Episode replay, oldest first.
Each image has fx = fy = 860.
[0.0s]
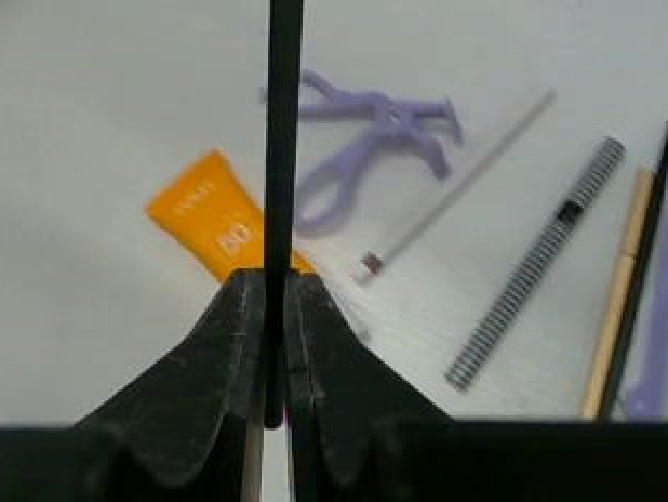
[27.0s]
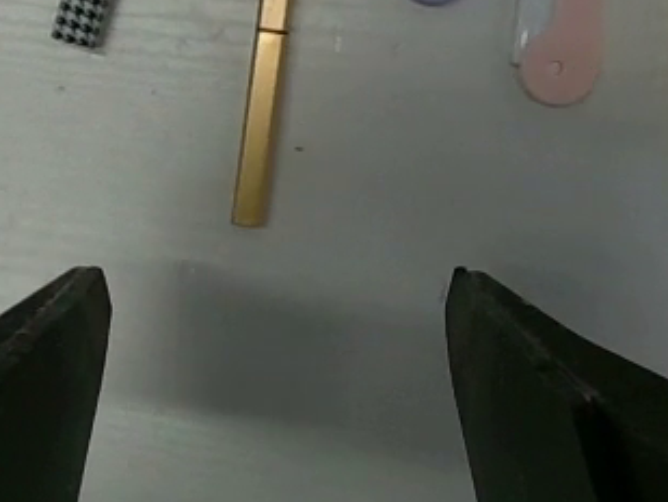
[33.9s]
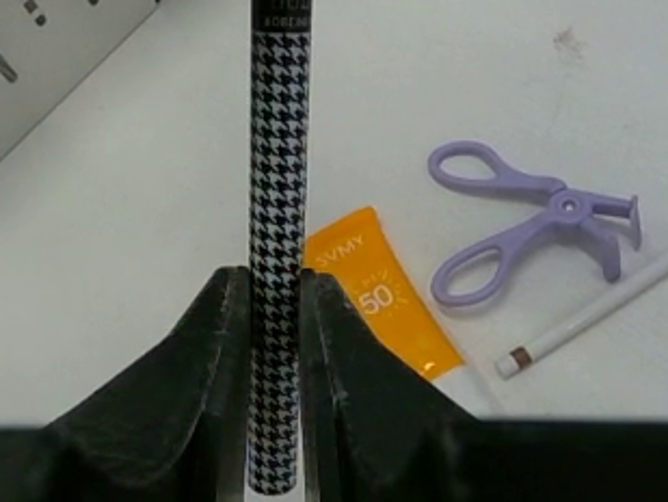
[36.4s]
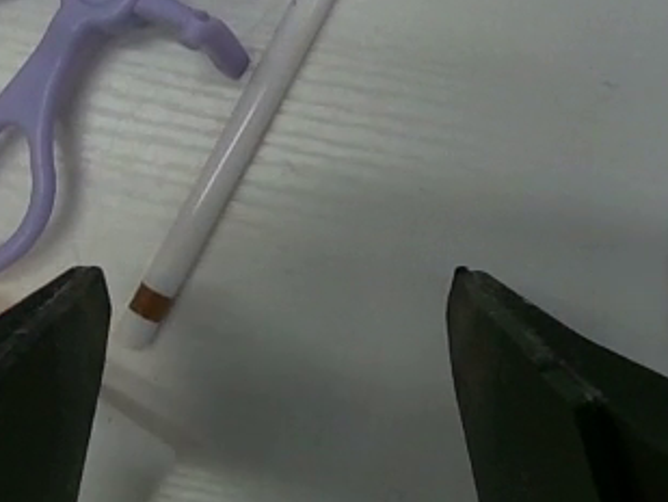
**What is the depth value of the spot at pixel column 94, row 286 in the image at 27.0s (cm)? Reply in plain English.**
14 cm from the camera.

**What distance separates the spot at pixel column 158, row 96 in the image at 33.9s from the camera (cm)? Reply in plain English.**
Maybe 46 cm.

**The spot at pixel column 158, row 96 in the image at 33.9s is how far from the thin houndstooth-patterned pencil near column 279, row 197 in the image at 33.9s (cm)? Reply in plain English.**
Somewhere around 33 cm.

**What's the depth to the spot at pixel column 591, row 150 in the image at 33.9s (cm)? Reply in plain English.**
39 cm.

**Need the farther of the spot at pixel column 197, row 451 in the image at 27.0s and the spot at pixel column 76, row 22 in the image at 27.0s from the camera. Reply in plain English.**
The spot at pixel column 197, row 451 in the image at 27.0s, it's more distant.

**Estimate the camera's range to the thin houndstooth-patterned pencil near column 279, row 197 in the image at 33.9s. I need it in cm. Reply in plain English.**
14 cm from the camera.

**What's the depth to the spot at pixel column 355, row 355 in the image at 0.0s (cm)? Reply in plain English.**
Looks like 10 cm.

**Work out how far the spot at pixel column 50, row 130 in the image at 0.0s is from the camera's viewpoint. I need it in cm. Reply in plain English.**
Depth: 43 cm.

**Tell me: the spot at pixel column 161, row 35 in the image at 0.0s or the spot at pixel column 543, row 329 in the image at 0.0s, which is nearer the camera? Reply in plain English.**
That's the spot at pixel column 543, row 329 in the image at 0.0s.

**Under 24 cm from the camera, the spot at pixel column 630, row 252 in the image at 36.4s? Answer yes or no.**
yes

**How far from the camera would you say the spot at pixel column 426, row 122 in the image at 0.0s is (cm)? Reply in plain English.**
40 cm, roughly.

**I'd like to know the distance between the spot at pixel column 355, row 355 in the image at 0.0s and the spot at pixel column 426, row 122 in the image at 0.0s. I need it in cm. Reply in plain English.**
I'd say 31 cm.

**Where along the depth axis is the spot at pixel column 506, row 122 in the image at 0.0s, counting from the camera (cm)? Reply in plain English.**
It's about 40 cm away.

